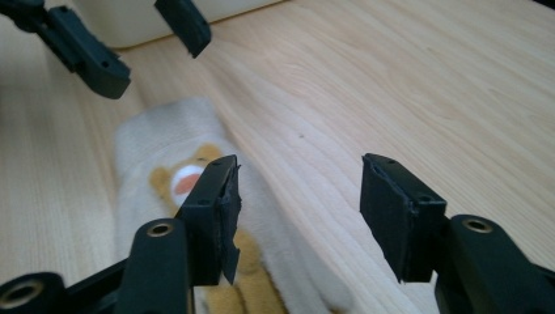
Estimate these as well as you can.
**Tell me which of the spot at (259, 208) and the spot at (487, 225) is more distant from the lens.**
the spot at (259, 208)

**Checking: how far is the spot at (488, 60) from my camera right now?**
29.0 centimetres

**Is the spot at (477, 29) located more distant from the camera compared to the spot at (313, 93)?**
yes

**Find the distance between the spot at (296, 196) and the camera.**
20.5 centimetres

